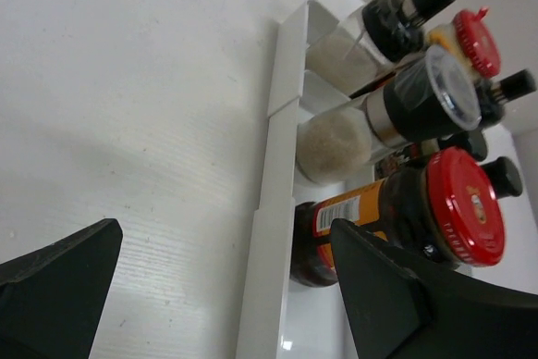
<question>What lateral offset separates the black cap at 504,175 from the gripper's fingertips? In millimetres, please. Tell me briefly.</question>
<answer>I'd say 211 mm right.</answer>
<question>In this picture, the white divided tray at 296,357 is left of the gripper or right? Tell me briefly.</question>
<answer>Right!</answer>
